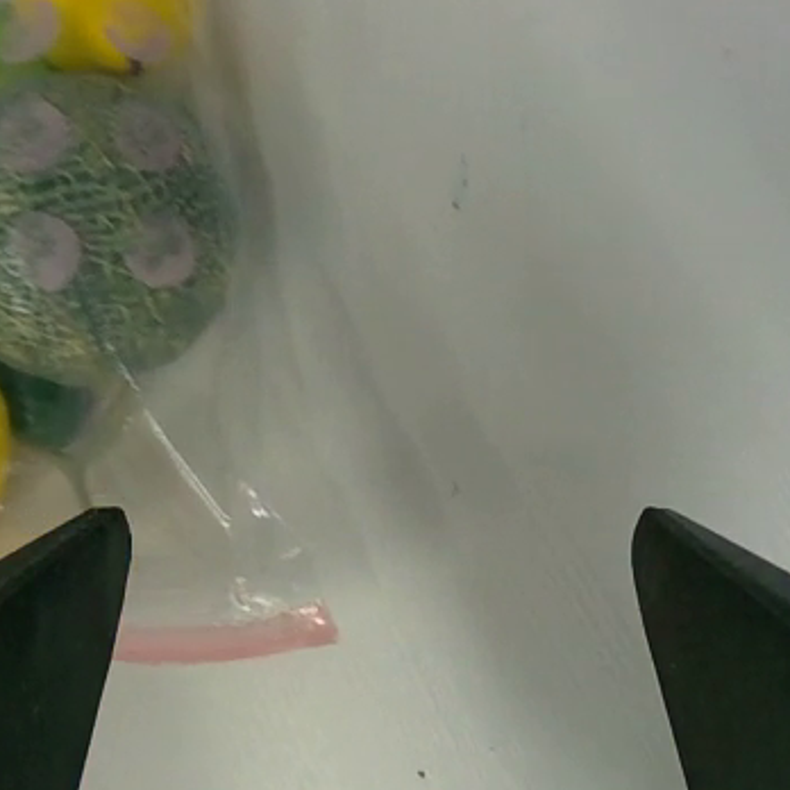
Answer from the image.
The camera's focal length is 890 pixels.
Determine the axial distance between the fingertips and the netted melon seen at (x=69, y=214). (in cm) A rough figure will do. -> about 16 centimetres
How far sideways must you move the gripper to be aligned with the netted melon seen at (x=69, y=214), in cm? A rough figure will do. -> left by 10 centimetres
